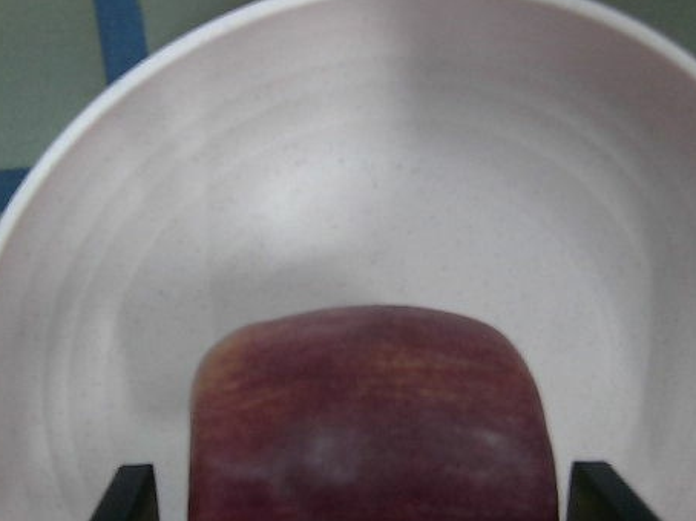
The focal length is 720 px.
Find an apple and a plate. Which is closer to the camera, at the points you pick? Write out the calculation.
Apple: pixel (374, 514), depth ≈ 10.9 cm
Plate: pixel (483, 146), depth ≈ 16.1 cm
Comparison: 10.9 < 16.1
Closer to the camera: apple
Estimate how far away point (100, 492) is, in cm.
17.8
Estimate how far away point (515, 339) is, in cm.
18.0
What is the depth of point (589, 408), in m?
0.187
